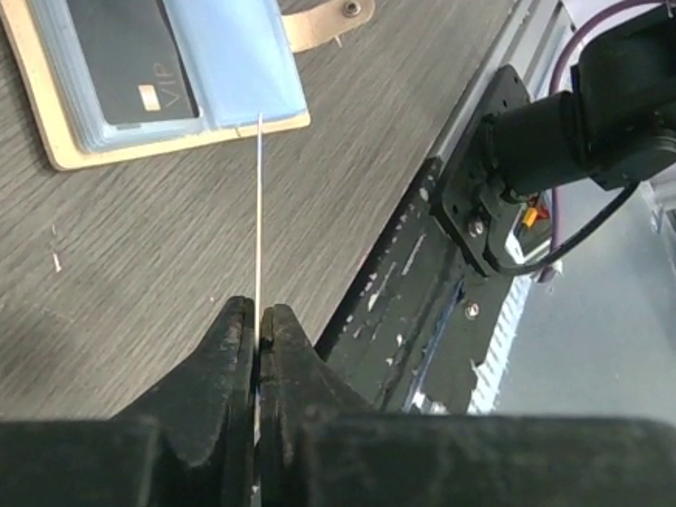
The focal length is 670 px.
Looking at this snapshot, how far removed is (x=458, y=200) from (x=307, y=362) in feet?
1.169

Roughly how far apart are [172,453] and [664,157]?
0.422 meters

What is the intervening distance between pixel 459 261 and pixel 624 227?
33.0 cm

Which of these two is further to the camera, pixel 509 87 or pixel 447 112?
pixel 509 87

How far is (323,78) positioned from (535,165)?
169 millimetres

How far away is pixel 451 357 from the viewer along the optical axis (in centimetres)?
41.1

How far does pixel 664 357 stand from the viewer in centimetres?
69.4

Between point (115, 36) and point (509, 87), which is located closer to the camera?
point (115, 36)

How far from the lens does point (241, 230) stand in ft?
1.009

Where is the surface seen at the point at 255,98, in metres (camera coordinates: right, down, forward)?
(-0.040, -0.074, 0.315)

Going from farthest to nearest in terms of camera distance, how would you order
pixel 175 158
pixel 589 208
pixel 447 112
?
pixel 589 208, pixel 447 112, pixel 175 158

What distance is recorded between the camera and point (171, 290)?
0.270 meters

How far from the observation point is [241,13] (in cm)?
31.8

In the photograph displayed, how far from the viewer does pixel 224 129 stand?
0.992 ft

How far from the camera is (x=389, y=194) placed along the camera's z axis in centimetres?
40.4

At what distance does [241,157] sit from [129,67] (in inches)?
2.93

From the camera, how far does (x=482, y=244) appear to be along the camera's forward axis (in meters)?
0.460

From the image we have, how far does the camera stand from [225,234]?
0.299m

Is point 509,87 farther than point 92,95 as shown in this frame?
Yes

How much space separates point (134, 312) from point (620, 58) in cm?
32.5

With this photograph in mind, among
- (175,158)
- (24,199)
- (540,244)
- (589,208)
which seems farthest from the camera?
(589,208)

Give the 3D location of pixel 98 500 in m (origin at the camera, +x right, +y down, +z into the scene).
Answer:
(-0.011, 0.012, 0.031)

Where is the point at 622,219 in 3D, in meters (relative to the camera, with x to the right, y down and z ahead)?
(0.280, -0.035, 0.698)
